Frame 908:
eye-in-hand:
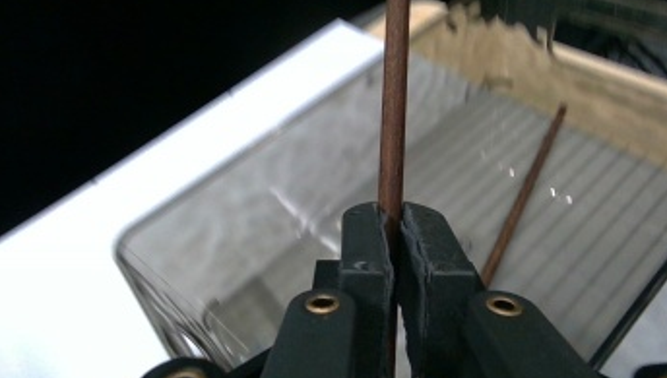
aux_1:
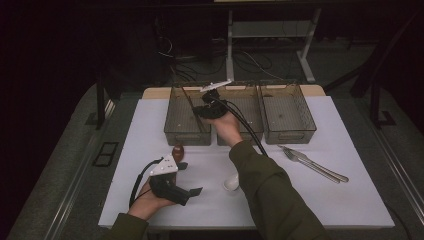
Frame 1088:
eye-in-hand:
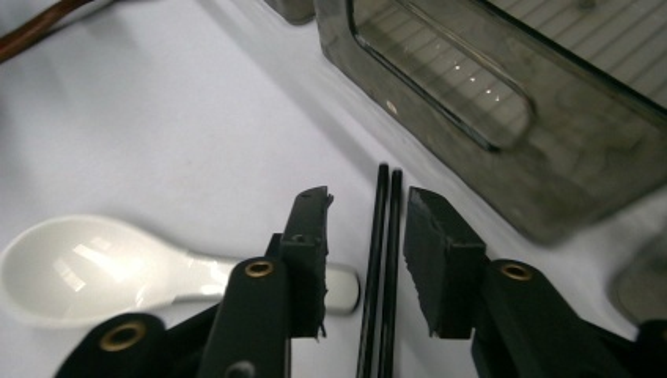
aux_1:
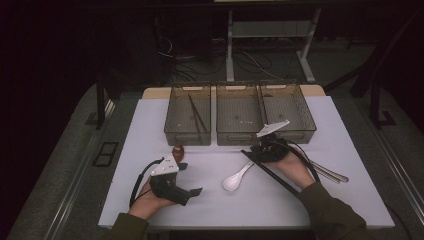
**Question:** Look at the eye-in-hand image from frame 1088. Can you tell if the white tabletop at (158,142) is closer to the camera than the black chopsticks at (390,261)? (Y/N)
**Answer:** N

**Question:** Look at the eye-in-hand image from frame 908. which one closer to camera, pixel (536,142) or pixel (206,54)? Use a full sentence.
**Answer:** Comparing pixel (536,142) and pixel (206,54), the smaller distance from the camera belongs to pixel (536,142).

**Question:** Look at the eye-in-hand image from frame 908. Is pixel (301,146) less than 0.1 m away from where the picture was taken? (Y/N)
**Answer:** N

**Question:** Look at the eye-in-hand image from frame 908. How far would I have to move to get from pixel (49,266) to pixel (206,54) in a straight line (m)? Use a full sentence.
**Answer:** Between pixel (49,266) and pixel (206,54), the distance is 0.267 m.

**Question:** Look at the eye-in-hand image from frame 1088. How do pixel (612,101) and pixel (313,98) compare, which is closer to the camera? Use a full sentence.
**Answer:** Of pixel (612,101) and pixel (313,98), the lower depth value goes to pixel (612,101).

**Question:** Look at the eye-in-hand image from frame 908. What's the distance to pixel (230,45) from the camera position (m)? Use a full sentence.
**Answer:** Pixel (230,45) appears at a camera distance of 0.473 m.

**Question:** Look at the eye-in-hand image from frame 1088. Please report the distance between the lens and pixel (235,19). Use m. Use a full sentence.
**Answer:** The scene depth at pixel (235,19) is 0.210 m.

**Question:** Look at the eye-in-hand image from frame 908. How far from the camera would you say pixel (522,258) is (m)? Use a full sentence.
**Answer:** The depth of pixel (522,258) is 0.213 m.

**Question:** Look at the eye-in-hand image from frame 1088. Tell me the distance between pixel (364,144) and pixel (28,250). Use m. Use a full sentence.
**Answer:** The actual distance between pixel (364,144) and pixel (28,250) is close to 0.143 m.

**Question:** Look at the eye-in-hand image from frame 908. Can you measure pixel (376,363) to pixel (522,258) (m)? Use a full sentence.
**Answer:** As the crow flies, pixel (376,363) to pixel (522,258) is 0.166 m.

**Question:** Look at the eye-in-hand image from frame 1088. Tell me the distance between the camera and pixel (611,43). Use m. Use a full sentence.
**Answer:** From the look of it, pixel (611,43) is 0.173 m from the camera.

